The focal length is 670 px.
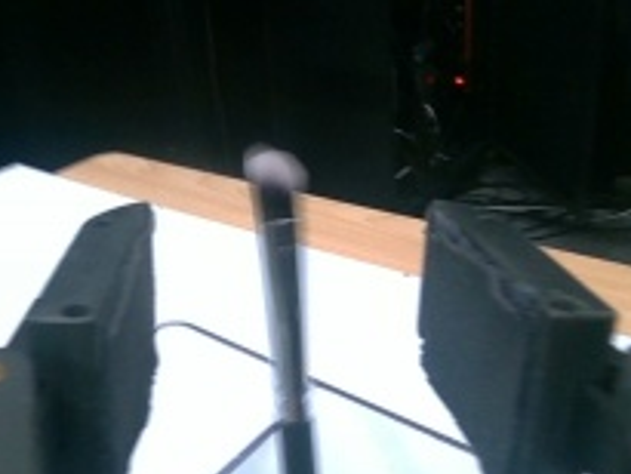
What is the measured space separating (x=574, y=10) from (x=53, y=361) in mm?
1749

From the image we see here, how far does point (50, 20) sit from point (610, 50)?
4.005 ft

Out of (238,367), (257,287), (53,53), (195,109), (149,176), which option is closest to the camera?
(238,367)

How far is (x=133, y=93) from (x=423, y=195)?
854 mm

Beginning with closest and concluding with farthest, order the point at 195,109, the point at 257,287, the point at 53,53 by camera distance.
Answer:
the point at 257,287 → the point at 53,53 → the point at 195,109

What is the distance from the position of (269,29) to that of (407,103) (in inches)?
20.09

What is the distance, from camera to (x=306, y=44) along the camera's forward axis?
5.051ft

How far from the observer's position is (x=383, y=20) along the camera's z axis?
151.5cm

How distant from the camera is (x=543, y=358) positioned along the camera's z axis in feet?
0.237

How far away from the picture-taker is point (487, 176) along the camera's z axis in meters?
2.168

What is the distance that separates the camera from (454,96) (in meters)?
2.037

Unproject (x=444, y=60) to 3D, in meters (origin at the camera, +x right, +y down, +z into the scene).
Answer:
(0.371, -0.519, 2.002)

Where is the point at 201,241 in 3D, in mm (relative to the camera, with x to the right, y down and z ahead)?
(-75, 3, 435)

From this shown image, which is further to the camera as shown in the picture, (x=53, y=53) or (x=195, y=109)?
(x=195, y=109)

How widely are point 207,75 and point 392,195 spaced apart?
54.1 cm

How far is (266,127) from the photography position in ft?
5.088

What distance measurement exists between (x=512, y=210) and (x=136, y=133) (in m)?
1.067

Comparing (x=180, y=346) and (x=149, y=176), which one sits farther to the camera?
(x=149, y=176)

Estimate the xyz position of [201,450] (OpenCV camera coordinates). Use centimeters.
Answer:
(-4.7, 8.7, 27.1)

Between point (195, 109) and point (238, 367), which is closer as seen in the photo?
point (238, 367)

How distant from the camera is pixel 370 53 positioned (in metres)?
1.551

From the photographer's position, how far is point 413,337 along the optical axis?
1.086 feet

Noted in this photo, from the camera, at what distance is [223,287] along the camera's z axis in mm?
382
